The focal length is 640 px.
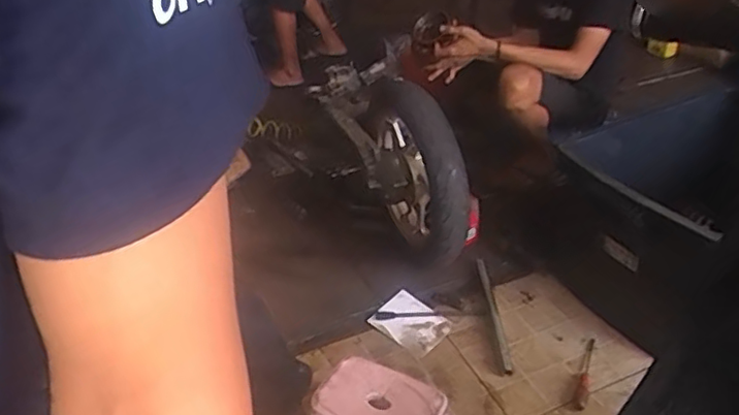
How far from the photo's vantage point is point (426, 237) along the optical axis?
178.4 centimetres

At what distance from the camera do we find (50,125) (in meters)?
0.186

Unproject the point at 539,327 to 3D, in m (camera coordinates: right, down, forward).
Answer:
(0.427, 0.303, 1.611)

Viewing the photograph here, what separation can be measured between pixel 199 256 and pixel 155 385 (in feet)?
0.154

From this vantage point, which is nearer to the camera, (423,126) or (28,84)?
(28,84)

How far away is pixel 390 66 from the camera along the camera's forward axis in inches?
108.07

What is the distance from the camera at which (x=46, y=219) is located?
197 millimetres

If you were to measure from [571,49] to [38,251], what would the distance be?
193.6 cm

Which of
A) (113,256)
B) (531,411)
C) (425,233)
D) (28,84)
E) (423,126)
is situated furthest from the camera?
(425,233)

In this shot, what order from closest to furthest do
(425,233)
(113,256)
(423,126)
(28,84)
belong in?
(28,84), (113,256), (423,126), (425,233)

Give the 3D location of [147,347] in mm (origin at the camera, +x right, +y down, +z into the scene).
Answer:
(-76, 47, 217)

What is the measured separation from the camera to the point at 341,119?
6.065ft

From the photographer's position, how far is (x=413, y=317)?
1.646 m

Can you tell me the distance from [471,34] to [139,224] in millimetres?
1747

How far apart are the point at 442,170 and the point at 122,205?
1.293 meters

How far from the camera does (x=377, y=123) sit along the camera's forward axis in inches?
69.33

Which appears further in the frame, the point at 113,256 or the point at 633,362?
the point at 633,362

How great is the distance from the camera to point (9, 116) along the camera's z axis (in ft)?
0.605

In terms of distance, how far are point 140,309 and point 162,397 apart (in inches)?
1.31

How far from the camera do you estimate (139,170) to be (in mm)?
203

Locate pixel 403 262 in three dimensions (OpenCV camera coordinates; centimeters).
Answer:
(10.2, 16.7, 194.0)

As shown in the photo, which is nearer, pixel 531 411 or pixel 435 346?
pixel 531 411

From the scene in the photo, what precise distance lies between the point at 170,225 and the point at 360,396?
1156 mm
